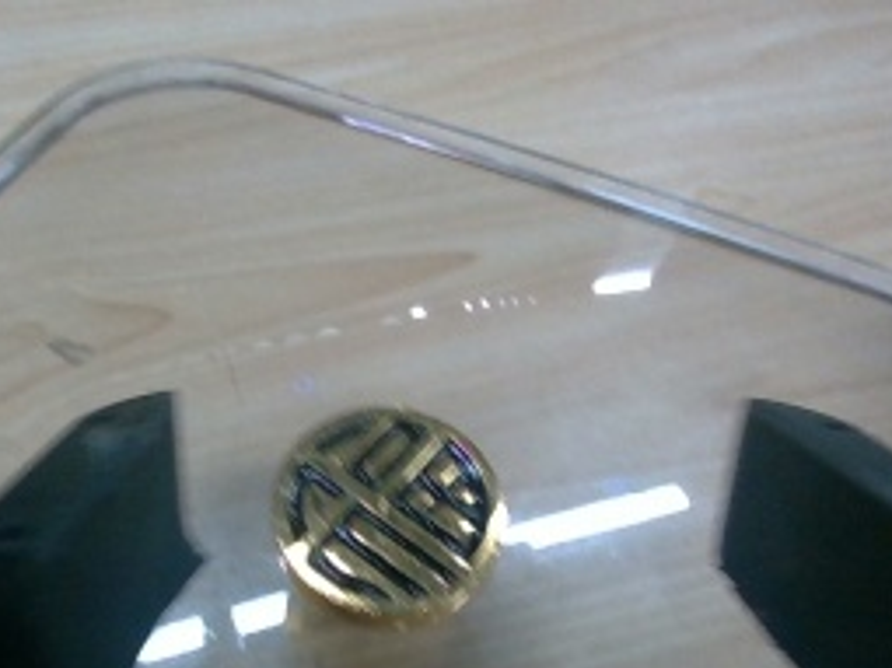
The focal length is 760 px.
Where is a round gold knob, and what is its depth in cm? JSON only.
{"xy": [386, 515], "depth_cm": 10.7}
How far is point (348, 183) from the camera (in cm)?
19.6
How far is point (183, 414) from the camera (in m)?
0.15
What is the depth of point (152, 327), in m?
0.17
